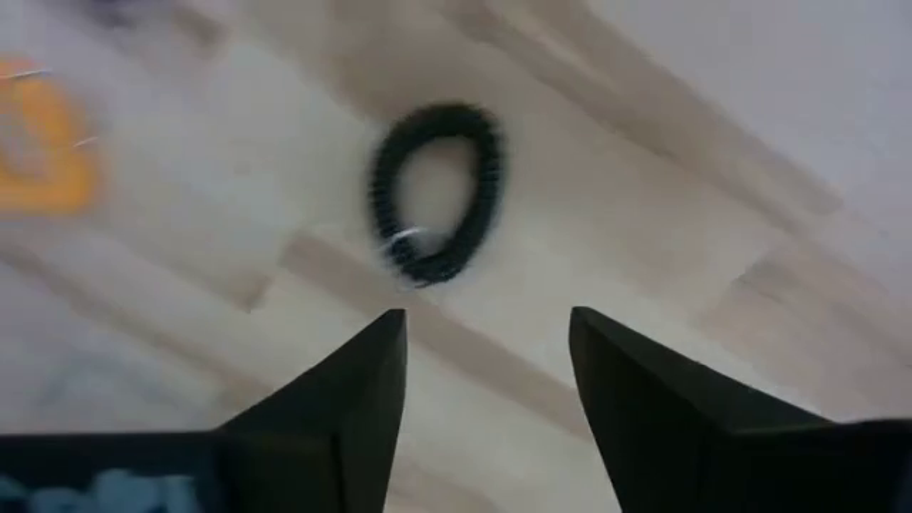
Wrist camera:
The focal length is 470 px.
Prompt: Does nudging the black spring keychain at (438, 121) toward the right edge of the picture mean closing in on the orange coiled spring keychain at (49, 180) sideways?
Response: No.

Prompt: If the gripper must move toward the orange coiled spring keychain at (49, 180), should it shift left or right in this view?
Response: Left.

